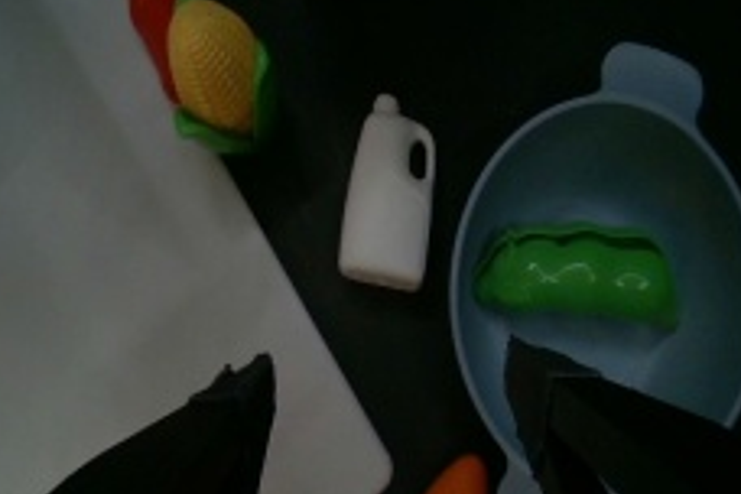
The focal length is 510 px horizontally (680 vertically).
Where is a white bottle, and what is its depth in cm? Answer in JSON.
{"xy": [385, 229], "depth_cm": 24.4}
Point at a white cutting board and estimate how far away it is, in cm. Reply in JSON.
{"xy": [105, 268], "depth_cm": 28.5}
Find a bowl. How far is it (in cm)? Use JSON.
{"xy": [632, 151], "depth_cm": 23.4}
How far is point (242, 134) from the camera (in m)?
0.242
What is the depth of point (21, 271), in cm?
29.0
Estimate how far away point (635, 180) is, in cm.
24.3
